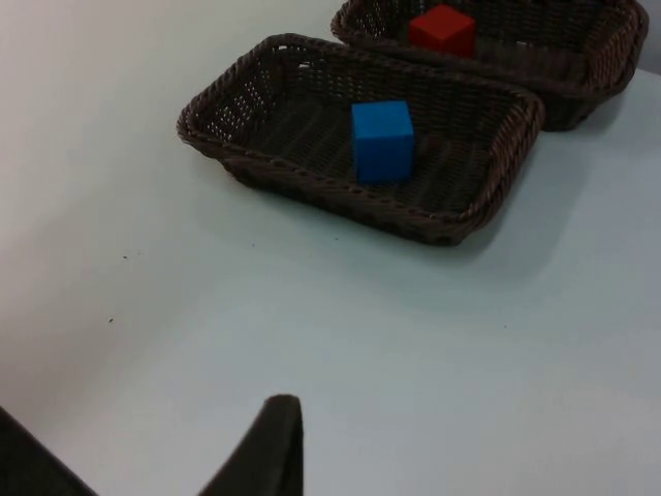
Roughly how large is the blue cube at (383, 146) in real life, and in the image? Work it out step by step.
True size ≈ 6.9 cm
Opposite edges: (380, 102), (386, 181)
Size in the image = sqrt((386 - 380)^2 + (181 - 102)^2) = 79 px
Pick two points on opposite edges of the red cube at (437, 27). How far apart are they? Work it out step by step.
True size ≈ 6.7 cm
Opposite edges: (410, 22), (475, 35)
Size in the image = sqrt((475 - 410)^2 + (35 - 22)^2) = 66 px
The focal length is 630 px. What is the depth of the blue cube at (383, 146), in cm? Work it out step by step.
Depth = focal length * true size / size in the image = 630 * 6.9 / 79 = 55.0 cm
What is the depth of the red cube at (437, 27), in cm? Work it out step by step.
Depth = focal length * true size / size in the image = 630 * 6.7 / 66 = 64.0 cm
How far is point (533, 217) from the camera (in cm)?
55.0
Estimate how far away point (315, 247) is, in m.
0.54
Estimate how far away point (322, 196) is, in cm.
52.5
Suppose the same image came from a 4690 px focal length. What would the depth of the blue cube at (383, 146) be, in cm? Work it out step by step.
Depth = focal length * true size / size in the image = 4690 * 6.9 / 79 = 409.6 cm
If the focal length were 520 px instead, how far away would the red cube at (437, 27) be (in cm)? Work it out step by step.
Depth = focal length * true size / size in the image = 520 * 6.7 / 66 = 52.8 cm
